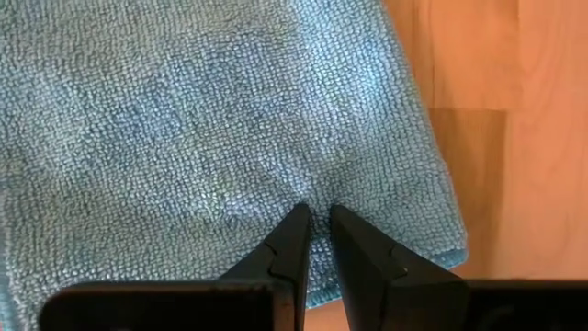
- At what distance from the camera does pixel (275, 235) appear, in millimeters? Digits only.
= 79
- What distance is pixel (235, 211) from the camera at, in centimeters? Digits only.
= 9.8
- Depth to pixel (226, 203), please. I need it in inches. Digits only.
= 3.8
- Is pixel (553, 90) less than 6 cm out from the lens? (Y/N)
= N.
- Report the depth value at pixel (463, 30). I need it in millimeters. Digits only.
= 109
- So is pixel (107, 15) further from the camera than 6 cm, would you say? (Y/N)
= Y.
